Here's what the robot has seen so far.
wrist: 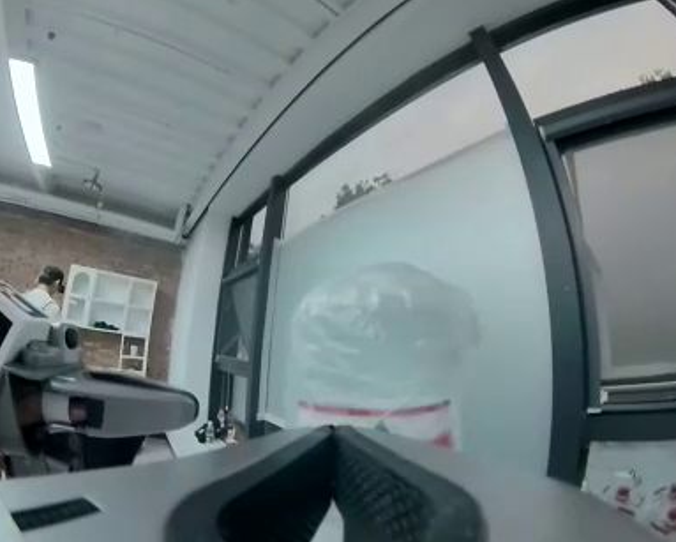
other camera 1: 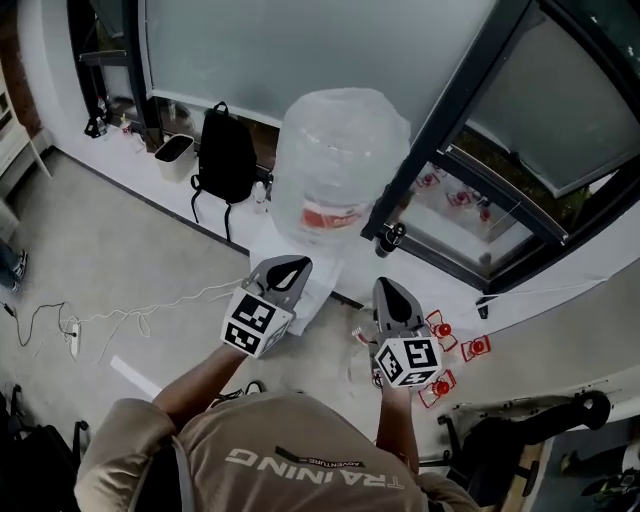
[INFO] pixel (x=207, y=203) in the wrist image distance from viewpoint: 2.60 metres.
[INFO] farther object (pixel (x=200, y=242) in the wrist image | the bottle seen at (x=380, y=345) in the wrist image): Pixel (x=200, y=242) in the wrist image.
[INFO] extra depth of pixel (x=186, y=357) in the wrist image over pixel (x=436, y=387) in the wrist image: 1.87 metres.
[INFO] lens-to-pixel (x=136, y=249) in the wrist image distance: 2.84 metres.
